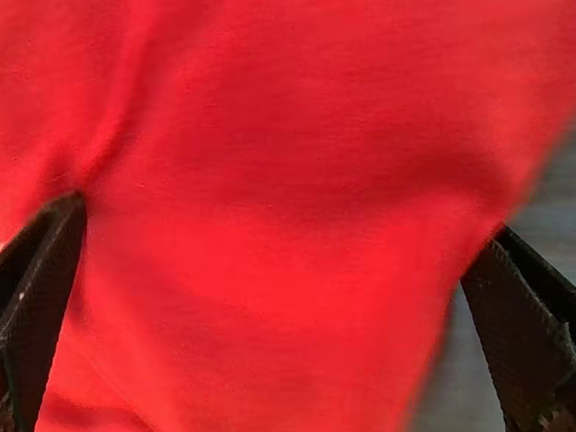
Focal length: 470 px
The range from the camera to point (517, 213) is 4.0 in.
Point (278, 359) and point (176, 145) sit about 2.4 in from each other.
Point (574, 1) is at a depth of 3.3 in.
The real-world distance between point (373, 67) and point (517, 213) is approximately 1.7 in.
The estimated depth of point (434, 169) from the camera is 3.7 in.
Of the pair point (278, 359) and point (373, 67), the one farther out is point (278, 359).
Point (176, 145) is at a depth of 4.0 in.
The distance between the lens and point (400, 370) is 4.7 in.
